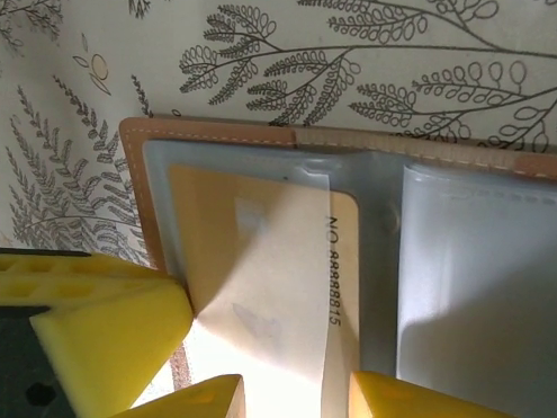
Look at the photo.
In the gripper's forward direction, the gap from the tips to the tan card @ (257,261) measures 2.1 cm.
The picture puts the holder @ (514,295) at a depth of 7.4 cm.
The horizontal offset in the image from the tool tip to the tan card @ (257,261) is 0.9 cm left.
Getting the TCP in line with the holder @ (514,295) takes 3.7 cm right and 3.0 cm up.
